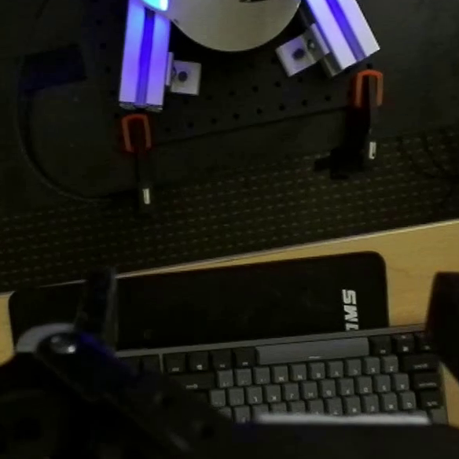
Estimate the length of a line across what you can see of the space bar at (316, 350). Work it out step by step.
Real span ≈ 11.7 cm
Opposite edges: (257, 355), (368, 346)
Span in pixels = √((368 - 257)² + (355 - 346)²) = 111 px
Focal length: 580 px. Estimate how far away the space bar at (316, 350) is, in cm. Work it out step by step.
Depth = focal length · real span / span in pixels = 580 · 11.7 / 111 = 61.1 cm
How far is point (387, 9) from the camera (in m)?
0.626
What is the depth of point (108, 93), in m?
0.633
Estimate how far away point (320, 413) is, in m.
0.601
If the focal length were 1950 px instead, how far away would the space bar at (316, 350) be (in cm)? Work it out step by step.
Depth = focal length · real span / span in pixels = 1950 · 11.7 / 111 = 205.5 cm
